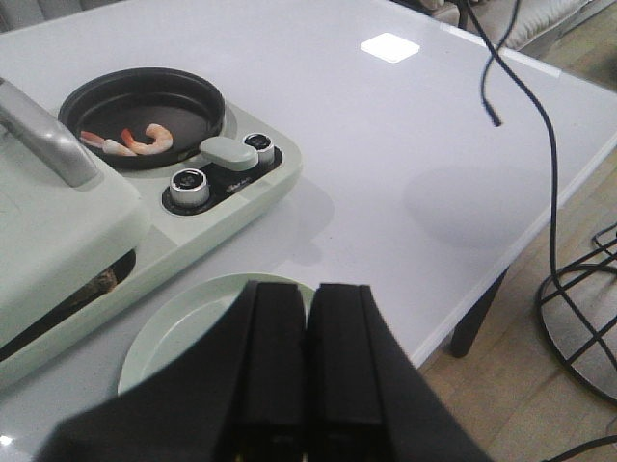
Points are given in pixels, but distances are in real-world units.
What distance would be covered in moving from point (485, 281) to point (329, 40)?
0.517 m

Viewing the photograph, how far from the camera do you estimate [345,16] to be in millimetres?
884

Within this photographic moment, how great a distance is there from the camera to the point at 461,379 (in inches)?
49.73

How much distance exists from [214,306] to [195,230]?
0.227 ft

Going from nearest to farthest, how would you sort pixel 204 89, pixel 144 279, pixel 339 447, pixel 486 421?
1. pixel 339 447
2. pixel 144 279
3. pixel 204 89
4. pixel 486 421

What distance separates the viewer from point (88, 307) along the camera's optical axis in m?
0.349

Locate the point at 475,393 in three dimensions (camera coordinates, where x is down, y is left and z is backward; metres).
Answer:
(0.478, -0.433, -1.240)

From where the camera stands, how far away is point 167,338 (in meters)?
0.390

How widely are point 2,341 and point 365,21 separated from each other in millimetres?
777

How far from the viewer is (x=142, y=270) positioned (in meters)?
0.375

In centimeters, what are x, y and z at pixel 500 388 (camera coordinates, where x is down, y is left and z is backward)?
(47.0, -50.3, -125.2)

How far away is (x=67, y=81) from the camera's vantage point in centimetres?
66.5

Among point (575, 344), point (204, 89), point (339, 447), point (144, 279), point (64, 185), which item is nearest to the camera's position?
point (339, 447)

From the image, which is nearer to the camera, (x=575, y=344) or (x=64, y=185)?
(x=64, y=185)

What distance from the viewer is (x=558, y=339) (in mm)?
1365

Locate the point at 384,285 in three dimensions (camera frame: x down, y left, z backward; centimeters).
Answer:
(7.3, -7.2, -45.3)

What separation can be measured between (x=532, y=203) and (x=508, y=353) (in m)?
0.928

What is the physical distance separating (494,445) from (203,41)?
3.646 ft

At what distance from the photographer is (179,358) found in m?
0.079

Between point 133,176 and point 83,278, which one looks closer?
point 83,278

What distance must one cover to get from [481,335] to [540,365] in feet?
0.540

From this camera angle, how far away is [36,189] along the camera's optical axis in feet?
1.150

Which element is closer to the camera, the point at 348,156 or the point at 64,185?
the point at 64,185
